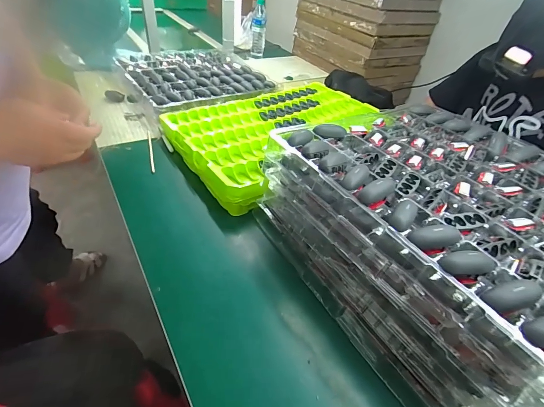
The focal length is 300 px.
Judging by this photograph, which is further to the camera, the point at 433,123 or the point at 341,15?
the point at 341,15

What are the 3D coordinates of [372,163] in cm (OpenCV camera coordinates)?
(17.1, -6.8, 50.4)

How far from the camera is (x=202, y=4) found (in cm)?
203.5

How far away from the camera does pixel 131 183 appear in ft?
2.122

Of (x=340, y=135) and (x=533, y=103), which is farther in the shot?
(x=533, y=103)

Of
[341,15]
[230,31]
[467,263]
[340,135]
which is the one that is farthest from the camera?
[341,15]

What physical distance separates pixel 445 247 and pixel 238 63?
3.434 feet

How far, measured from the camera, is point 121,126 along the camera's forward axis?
0.806 metres

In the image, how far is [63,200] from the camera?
1.464 metres

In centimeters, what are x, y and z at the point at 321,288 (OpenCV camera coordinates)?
(8.1, 14.0, 48.5)

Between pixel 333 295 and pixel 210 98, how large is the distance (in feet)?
2.245

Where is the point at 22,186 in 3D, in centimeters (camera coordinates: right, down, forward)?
(-46.1, -3.2, 54.6)

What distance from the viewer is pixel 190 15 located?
2048 mm

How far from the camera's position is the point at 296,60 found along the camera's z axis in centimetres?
140.8

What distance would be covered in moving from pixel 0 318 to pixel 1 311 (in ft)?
0.066

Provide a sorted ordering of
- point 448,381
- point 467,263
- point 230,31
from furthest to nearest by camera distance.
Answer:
point 230,31, point 448,381, point 467,263

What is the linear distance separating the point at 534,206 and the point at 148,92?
0.923 meters

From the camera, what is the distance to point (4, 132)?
0.380 m

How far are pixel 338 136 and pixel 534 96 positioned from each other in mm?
697

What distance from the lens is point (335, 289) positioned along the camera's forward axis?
467mm

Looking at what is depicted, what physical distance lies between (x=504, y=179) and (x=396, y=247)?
0.871 feet

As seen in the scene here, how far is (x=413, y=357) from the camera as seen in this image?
0.376 meters

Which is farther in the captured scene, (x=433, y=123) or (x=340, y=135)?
(x=433, y=123)
